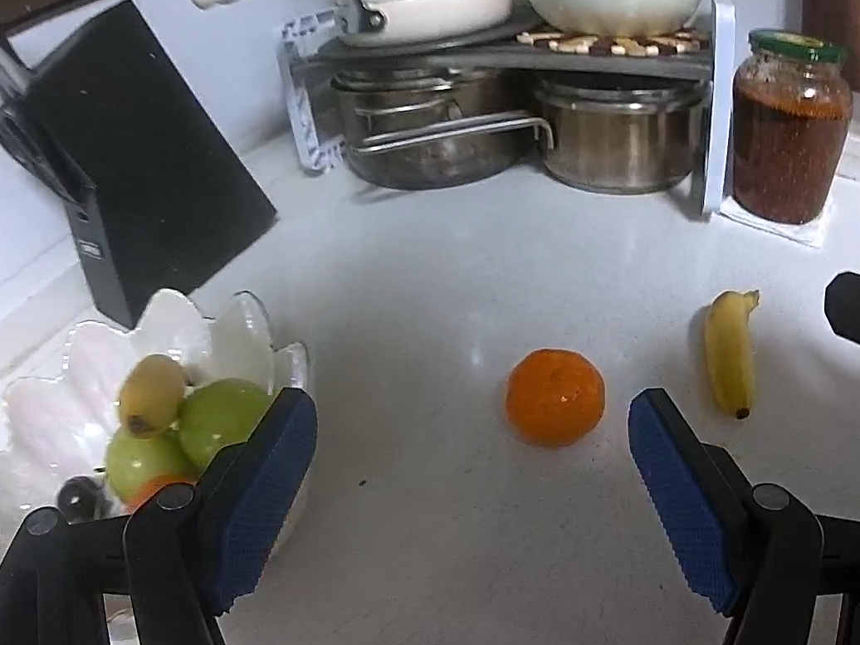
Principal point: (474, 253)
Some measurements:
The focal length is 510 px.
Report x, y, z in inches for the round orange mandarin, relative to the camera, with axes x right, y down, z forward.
(1.4, 2.3, 8.4)
